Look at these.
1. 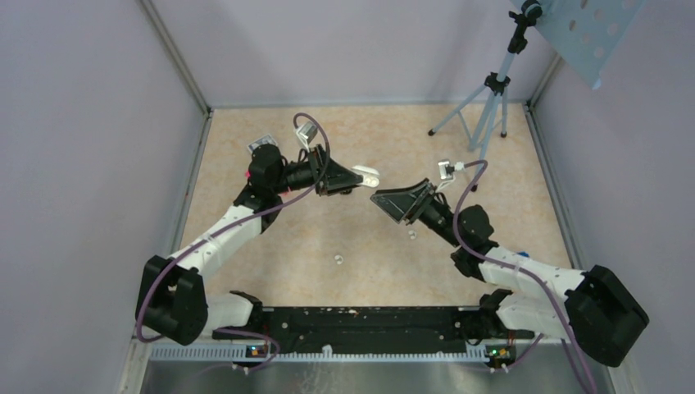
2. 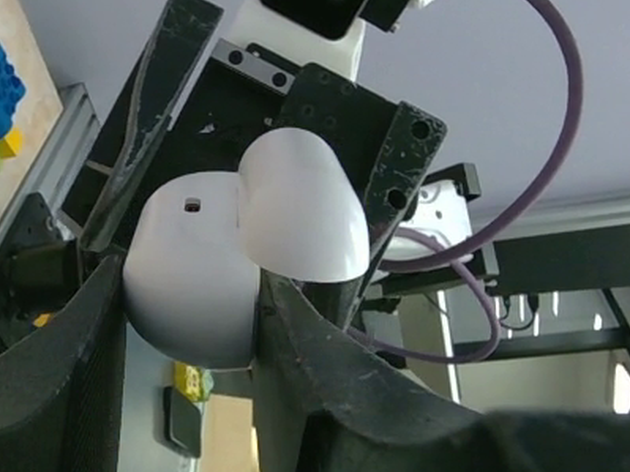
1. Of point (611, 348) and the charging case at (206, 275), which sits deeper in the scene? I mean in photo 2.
The more distant is point (611, 348).
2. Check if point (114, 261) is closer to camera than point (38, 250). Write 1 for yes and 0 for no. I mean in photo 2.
1
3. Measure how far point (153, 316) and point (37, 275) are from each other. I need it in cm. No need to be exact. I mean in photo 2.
48 centimetres
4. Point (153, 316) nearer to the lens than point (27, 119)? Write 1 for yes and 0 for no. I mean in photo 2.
1
